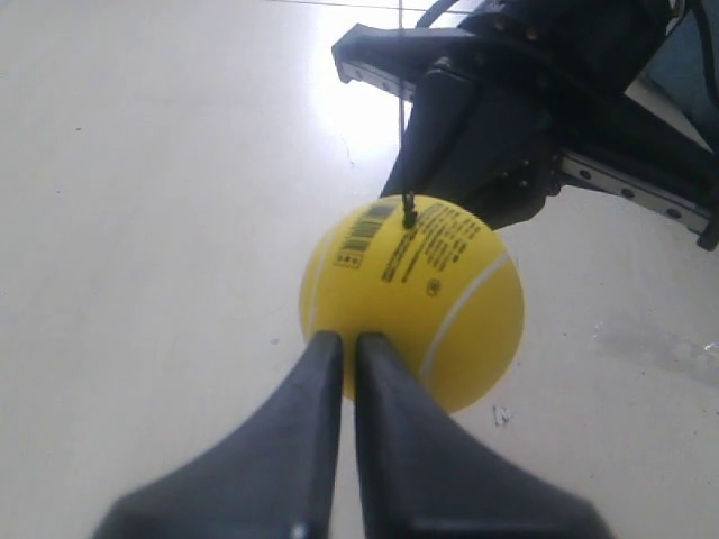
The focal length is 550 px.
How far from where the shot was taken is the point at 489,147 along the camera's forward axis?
0.179 meters

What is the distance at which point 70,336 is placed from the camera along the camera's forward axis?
0.311 meters

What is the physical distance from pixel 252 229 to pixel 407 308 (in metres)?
0.268

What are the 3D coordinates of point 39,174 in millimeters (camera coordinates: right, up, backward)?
(-236, 52, -415)

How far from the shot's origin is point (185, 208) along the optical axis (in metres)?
0.391

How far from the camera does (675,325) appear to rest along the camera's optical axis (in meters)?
0.330

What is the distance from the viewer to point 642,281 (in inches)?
13.96

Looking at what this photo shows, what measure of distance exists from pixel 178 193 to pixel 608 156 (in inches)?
11.98

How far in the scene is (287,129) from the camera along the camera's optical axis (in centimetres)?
46.7

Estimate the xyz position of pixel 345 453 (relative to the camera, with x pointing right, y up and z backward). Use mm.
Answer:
(-2, -38, -102)

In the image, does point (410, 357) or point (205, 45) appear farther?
point (205, 45)

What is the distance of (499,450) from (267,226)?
204 mm

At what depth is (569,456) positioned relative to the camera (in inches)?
10.61

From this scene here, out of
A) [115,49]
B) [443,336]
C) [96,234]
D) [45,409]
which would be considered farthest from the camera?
[115,49]

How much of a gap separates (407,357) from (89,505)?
0.200 metres

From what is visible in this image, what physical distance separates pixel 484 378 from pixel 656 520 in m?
0.183

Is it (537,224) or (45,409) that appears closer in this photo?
(45,409)

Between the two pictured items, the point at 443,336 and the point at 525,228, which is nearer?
the point at 443,336

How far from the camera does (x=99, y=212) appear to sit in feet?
1.264

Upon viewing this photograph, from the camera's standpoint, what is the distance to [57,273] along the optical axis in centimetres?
34.4

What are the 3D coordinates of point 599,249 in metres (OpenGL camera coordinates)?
(0.162, -0.004, -0.373)

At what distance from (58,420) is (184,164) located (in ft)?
0.701

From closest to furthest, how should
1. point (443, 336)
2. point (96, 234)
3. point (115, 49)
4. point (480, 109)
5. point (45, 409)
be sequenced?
point (443, 336) → point (480, 109) → point (45, 409) → point (96, 234) → point (115, 49)
